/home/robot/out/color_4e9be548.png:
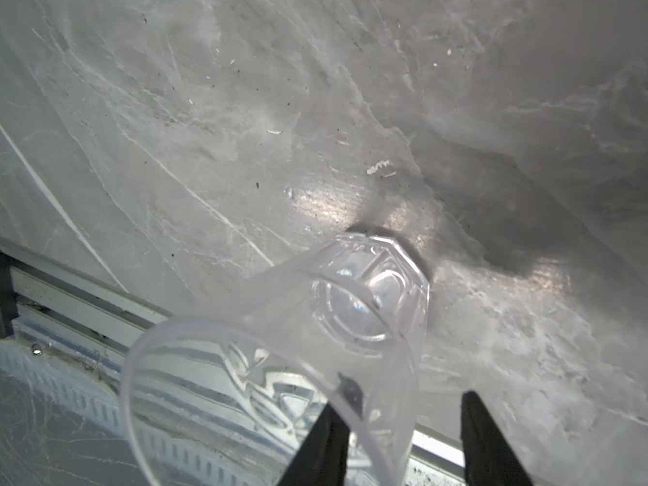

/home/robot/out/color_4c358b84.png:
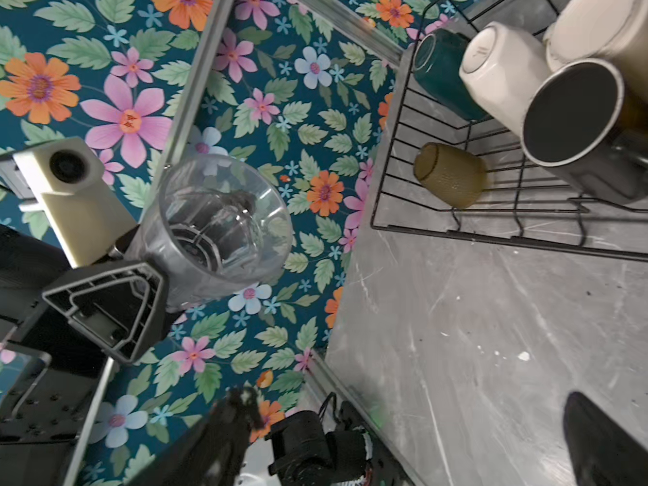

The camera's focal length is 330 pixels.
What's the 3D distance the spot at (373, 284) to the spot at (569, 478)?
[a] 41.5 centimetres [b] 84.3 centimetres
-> a
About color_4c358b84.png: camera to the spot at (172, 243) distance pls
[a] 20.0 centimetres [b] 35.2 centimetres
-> a
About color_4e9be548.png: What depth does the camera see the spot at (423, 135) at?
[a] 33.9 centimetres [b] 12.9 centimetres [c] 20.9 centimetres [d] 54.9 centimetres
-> b
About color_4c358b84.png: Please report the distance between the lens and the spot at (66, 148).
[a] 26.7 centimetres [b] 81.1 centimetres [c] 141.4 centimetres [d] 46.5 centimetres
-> a
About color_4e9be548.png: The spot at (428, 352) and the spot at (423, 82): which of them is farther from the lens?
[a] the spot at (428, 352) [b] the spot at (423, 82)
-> a
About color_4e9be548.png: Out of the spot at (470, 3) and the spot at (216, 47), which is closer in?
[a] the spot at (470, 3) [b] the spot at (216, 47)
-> a
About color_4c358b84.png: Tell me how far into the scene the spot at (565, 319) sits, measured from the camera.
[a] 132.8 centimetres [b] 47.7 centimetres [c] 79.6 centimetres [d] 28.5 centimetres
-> d
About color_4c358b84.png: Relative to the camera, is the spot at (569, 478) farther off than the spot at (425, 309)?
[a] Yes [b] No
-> b
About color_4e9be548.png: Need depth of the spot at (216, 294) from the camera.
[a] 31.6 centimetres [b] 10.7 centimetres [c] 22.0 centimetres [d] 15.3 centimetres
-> c
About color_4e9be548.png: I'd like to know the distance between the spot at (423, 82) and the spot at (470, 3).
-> 3.0 centimetres.
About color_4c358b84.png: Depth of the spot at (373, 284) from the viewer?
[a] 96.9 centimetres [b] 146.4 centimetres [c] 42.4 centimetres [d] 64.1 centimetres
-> d
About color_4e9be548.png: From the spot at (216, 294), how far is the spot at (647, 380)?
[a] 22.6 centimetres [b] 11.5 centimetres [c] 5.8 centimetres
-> a
